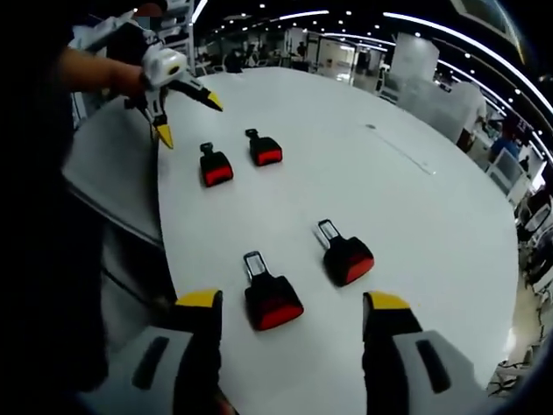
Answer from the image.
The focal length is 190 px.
Tell me if the surface at (x=281, y=364) is beyond 8 cm from the camera. Write 1 for yes and 0 for no.
1
the depth at the surface at (x=164, y=224)?
About 24.6 cm
Report the depth value at the surface at (x=244, y=158).
About 35.2 cm
What's the camera's distance to the surface at (x=166, y=180)?
About 31.1 cm
What's the z-distance of the surface at (x=336, y=343) from the camera?
About 15.0 cm
